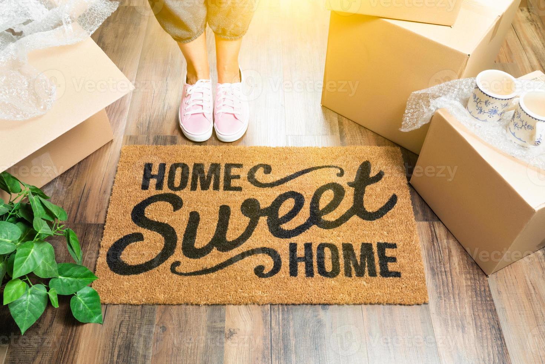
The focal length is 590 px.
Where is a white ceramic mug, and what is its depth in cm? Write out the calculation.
Position in the image: (492, 95)
Opposite edges: (477, 119), (505, 72)
Size in the image = √((505 - 477)² + (119 - 72)²) = 55 px
True size ≈ 11.1 cm
Distance from the camera = focal length · true size / size in the image = 590 · 11.1 / 55 = 119.1 cm
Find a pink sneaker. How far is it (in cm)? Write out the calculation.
Position in the image: (231, 111)
Opposite edges: (229, 141), (240, 71)
Size in the image = √((240 - 229)² + (141 - 71)²) = 71 px
True size ≈ 17.7 cm
Distance from the camera = focal length · true size / size in the image = 590 · 17.7 / 71 = 147.1 cm
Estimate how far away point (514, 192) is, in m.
1.12
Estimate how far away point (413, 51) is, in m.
1.27
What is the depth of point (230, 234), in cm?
130.0
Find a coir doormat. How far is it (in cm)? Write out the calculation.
Position in the image: (260, 227)
Opposite edges: (107, 225), (415, 227)
Size in the image = √((415 - 107)² + (227 - 225)²) = 308 px
True size ≈ 68.2 cm
Distance from the camera = focal length · true size / size in the image = 590 · 68.2 / 308 = 130.6 cm
